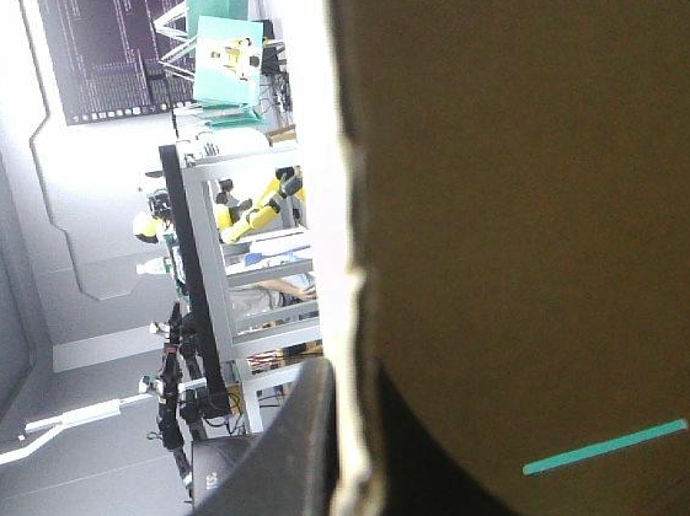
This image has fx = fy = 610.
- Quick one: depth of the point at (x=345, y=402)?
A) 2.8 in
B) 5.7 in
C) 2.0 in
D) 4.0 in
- D
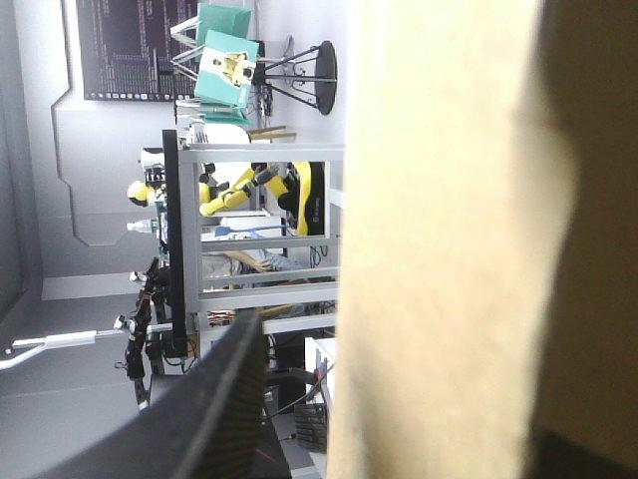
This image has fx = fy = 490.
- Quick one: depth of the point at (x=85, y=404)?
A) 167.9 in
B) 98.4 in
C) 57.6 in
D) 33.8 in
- A
